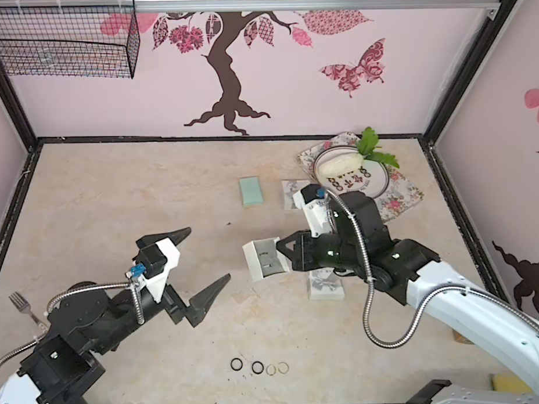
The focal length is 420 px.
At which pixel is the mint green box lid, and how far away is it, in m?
(251, 194), 1.074 m
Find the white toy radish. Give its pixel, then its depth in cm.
(366, 144), 116.8 cm
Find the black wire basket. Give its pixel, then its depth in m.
(63, 31), 0.969 m
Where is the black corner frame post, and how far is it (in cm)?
(499, 22), 96.7 cm
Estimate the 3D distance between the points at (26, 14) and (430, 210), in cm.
107.6
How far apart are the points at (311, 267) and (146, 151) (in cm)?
65.5
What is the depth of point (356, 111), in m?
1.22
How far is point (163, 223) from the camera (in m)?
1.05
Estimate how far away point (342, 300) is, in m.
0.91
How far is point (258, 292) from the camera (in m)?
0.93
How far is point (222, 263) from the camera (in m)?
0.98
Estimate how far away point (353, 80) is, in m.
1.15
